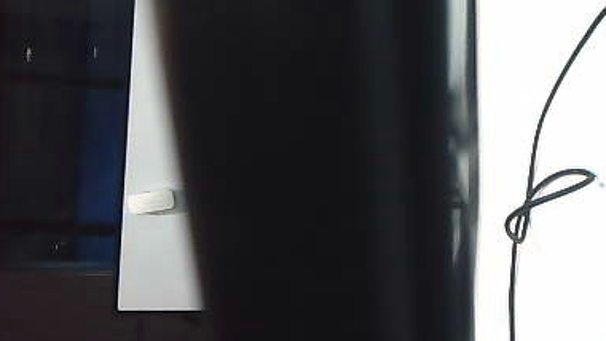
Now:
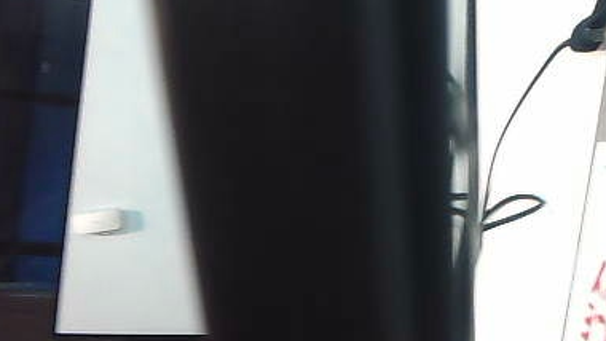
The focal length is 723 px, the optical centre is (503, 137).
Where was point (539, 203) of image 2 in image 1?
[589, 177]
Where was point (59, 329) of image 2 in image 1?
[121, 306]
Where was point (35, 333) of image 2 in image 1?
[99, 310]
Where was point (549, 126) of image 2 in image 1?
[597, 93]
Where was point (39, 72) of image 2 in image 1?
[89, 58]
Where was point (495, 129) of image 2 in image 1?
[537, 101]
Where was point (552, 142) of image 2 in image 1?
[601, 110]
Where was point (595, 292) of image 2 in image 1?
out of view
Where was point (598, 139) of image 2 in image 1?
out of view
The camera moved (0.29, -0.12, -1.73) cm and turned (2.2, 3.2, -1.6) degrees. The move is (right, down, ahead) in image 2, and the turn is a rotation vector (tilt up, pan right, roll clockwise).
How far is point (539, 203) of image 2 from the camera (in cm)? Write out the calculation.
Same point in image 1: (589, 177)
Lens distortion: small
Corrected for the turn = (589, 177) rotated by (-2.2, -3.2, 1.6) degrees = (547, 206)
Disparity in x = 547 - 539 = 8 px, too small to triangulate
Estimated depth ≈ 39.7 cm
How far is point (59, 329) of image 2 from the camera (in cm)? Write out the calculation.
Same point in image 1: (121, 306)
Lens distortion: small
Corrected for the turn = (121, 306) rotated by (-2.2, -3.2, 1.6) degrees = (58, 330)
Disparity in x = 58 - 59 = -1 px, too small to triangulate
Estimated depth ≈ 216.9 cm
